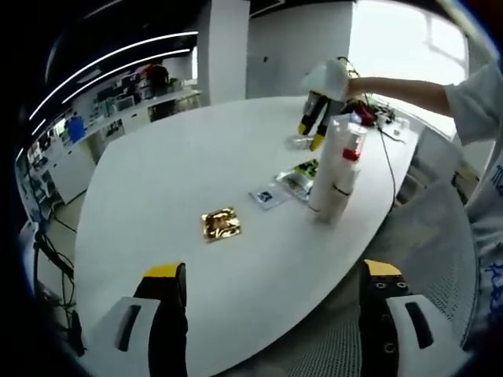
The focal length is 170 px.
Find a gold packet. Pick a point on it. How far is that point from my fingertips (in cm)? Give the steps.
Where the fingertips would meet: pixel (264, 258), depth ≈ 12.4 cm
Gold packet: pixel (220, 224), depth ≈ 27.7 cm
Forward = object depth - fingertip depth = 27.7 - 12.4 = 15.3 cm
Right of the fingertips ≈ -8.0 cm
Down from the fingertips ≈ 0.2 cm
Total distance = √(forward² + right² + down²) = √(15.3² + (-8.0)² + 0.2²) = 17.3 cm
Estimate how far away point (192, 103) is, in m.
2.514
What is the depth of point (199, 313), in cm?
16.3
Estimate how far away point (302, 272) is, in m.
0.218
